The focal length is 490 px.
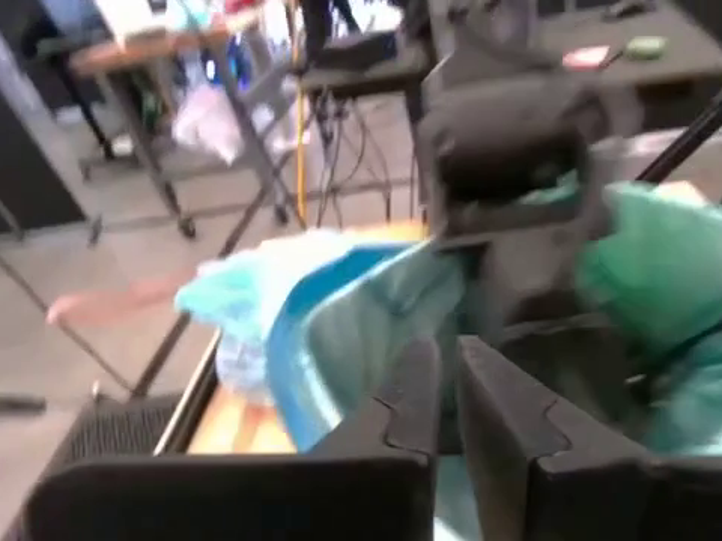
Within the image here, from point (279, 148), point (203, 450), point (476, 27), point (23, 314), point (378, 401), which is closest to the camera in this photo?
point (378, 401)

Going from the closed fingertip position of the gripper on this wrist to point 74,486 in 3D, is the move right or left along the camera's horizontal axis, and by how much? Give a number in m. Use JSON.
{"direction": "left", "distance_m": 0.041}

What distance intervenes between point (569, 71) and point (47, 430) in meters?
2.231

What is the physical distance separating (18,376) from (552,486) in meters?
2.714

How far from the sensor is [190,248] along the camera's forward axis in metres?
2.872

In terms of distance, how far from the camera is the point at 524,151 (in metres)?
0.217

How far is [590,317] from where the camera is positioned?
0.185 metres

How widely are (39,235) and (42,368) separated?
4.752ft

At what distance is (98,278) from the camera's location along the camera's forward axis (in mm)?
2851

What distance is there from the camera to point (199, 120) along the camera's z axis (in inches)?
103.09

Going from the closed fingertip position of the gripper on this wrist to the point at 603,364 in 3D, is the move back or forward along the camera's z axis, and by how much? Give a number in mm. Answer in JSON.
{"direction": "forward", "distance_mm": 79}

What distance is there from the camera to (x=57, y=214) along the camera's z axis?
126.96 inches

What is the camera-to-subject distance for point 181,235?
306.0cm

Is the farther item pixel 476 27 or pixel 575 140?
pixel 476 27

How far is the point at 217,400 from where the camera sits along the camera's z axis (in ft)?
2.150

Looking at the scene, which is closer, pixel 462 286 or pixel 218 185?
pixel 462 286

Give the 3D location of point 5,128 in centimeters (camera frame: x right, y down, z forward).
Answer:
(-196.8, -79.0, 290.6)

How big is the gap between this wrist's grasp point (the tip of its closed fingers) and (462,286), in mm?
199

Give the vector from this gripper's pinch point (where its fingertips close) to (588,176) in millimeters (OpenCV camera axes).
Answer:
(85, -64, 110)

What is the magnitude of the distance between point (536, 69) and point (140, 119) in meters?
2.801

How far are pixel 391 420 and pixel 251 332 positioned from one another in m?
0.542

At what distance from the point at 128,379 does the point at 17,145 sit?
70.28 inches

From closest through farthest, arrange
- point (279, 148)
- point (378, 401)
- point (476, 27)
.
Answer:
point (378, 401) < point (476, 27) < point (279, 148)

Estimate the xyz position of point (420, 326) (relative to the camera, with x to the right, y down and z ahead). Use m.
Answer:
(0.037, 0.035, 0.296)

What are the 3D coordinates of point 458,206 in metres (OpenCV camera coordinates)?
(0.046, -0.030, 0.226)

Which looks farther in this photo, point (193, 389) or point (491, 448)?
point (193, 389)

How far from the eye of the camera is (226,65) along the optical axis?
7.582ft
